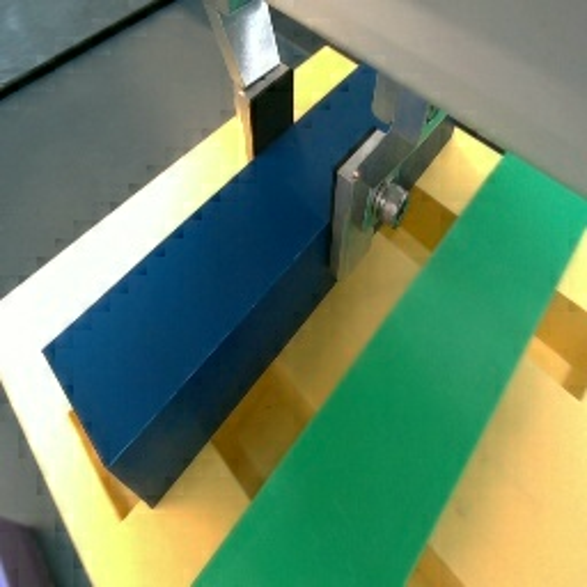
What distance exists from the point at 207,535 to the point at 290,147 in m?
0.108

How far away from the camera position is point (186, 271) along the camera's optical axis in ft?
0.376

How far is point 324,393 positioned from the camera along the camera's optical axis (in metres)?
0.135

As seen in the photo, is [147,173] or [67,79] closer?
[147,173]

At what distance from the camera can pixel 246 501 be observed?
0.391ft

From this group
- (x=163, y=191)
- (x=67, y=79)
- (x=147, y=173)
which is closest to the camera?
(x=163, y=191)

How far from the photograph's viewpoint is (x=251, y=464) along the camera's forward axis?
0.149m

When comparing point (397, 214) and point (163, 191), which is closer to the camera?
point (397, 214)

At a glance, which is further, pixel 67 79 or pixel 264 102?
pixel 67 79

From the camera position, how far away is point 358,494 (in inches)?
3.76

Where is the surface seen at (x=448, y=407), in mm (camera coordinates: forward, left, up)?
(105, -48, -25)

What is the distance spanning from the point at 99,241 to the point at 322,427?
0.128 m

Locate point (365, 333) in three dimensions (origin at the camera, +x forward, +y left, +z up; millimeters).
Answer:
(146, -32, -12)

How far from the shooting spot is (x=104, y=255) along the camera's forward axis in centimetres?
16.5

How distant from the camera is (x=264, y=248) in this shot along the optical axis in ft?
0.389

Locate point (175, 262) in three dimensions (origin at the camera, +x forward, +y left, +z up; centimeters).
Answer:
(11.6, 3.6, 0.8)

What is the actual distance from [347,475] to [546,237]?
10.2 cm

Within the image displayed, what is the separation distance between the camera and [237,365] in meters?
0.117

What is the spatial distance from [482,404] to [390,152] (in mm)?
63

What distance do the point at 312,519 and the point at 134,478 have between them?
0.051 metres

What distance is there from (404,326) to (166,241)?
0.269ft

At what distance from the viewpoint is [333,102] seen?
0.153 metres

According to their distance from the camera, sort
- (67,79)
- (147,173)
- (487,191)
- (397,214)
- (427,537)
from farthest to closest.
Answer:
(67,79)
(147,173)
(487,191)
(397,214)
(427,537)
